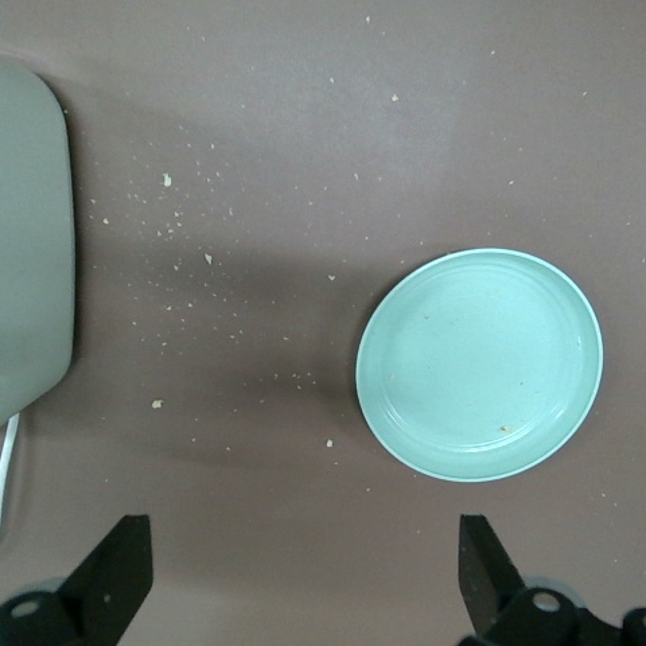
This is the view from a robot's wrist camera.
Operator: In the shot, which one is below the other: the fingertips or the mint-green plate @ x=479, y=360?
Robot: the fingertips
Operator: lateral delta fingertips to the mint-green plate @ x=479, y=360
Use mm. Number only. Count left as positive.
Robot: -127
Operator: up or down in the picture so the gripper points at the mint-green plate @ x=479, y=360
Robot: up
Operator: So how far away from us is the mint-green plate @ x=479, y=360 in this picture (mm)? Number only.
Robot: 435
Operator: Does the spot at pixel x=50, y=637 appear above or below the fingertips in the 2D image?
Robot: below
